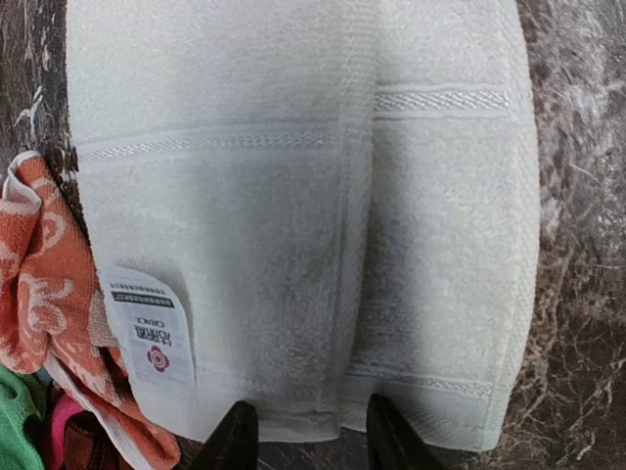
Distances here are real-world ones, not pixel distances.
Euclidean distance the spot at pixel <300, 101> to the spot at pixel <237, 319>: 0.058 meters
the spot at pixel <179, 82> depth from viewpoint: 0.070 meters
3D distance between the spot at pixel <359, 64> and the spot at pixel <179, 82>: 0.042 meters
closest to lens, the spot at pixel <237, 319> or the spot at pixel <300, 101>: the spot at pixel <300, 101>
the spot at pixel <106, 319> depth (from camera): 0.137 meters
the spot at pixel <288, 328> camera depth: 0.085 meters
